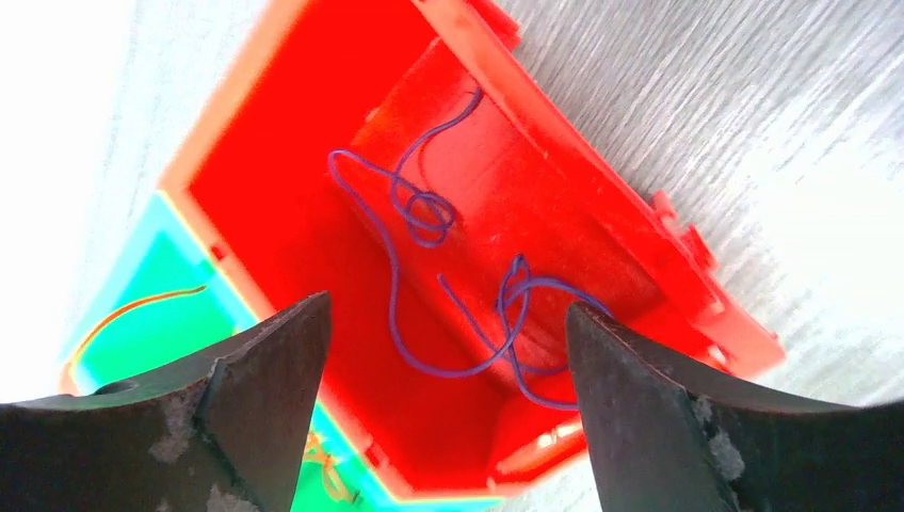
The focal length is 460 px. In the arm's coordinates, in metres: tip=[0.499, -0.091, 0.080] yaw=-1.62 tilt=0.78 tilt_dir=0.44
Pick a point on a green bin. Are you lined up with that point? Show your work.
Green bin: pixel (160, 283)
Where the gripper would land, going straight down: (505, 270)
Error right in the image ≈ -0.119 m
Error up in the image ≈ -0.002 m
Image right, in the arm's axes = (cos(yaw), sin(yaw)) = (cos(-1.62), sin(-1.62)) = (-0.049, -0.999)
Image up, in the arm's axes = (-sin(yaw), cos(yaw)) = (0.999, -0.049)
Move = error right * image right + error up * image up = -0.119 * (-0.049, -0.999) + (-0.002) * (0.999, -0.049) = (0.004, 0.119) m
New position = tip + move = (0.499, -0.091) + (0.004, 0.119) = (0.503, 0.028) m
Distance to move = sqrt(0.004^2 + 0.119^2) = 0.119 m
Lined up (within 0.02 m)? 0.119 >= 0.02, so no
